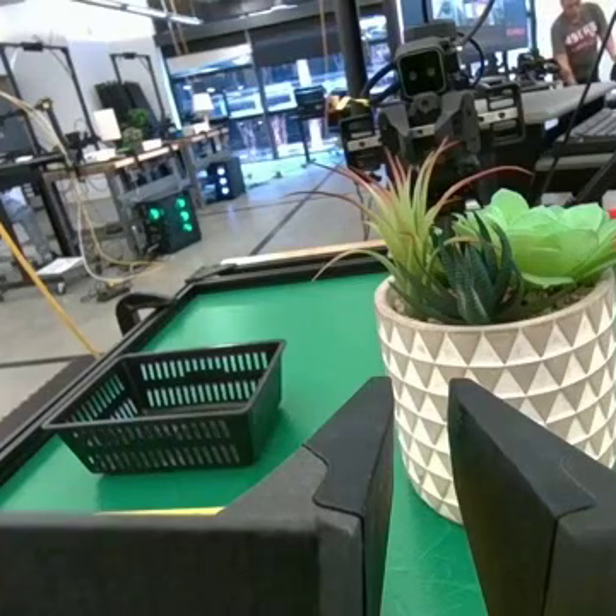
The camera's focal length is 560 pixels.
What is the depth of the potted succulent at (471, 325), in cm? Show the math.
Real size ≈ 12.1 cm
Opposite edges: (382, 349), (614, 288)
Size in the image = √((614 - 382)² + (349 - 288)²) = 240 px
Distance = focal length × real size / size in the image = 560 × 12.1 / 240 = 28.2 cm
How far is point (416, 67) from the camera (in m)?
0.555
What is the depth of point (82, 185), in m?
4.640
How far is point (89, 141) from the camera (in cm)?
462.2
